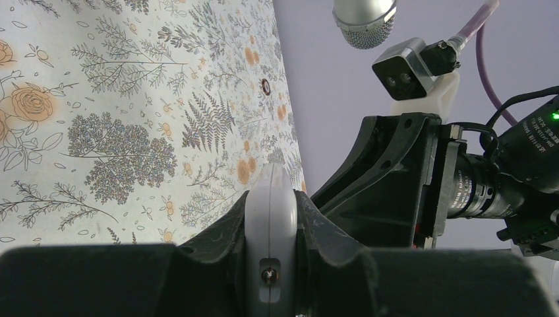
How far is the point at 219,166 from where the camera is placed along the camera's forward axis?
0.451m

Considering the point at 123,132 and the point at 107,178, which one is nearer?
the point at 107,178

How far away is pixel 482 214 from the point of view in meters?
0.231

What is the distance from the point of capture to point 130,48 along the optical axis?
12.44 inches

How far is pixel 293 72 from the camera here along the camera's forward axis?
867 millimetres

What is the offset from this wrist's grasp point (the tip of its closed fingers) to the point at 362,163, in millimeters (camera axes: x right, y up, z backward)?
(68, 17, -80)

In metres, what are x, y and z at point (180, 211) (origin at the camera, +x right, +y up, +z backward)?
(-0.126, -0.062, -0.356)

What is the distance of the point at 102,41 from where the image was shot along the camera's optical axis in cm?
28.3

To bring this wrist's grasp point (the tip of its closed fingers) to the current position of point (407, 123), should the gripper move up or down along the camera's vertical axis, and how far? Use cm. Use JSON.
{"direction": "up", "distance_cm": 4.6}

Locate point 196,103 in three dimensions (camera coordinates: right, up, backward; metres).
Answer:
(-0.125, 0.085, -0.416)

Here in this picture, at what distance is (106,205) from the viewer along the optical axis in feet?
0.866

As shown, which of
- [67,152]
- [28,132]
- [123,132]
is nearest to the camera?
[28,132]

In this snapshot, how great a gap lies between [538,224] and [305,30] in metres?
0.757

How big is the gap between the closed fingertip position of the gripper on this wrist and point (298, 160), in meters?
0.702

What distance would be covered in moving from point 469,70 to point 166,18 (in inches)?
28.14

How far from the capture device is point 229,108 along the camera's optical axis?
0.503 meters

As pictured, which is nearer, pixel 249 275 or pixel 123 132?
pixel 249 275

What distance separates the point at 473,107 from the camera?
0.720 m

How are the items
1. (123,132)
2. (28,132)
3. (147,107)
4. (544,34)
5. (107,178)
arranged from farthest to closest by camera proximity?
(544,34) > (147,107) > (123,132) > (107,178) > (28,132)

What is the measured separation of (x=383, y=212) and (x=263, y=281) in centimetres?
14.0

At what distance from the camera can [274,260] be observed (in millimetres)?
85

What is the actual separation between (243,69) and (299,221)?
1.757ft

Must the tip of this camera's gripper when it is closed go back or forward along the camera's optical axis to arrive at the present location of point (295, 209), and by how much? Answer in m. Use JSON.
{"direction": "back", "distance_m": 0.058}

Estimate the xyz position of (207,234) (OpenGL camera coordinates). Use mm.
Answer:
(-22, -22, -87)

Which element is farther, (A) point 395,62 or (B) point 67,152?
(B) point 67,152

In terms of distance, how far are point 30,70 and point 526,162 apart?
382mm

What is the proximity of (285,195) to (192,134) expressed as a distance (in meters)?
0.335
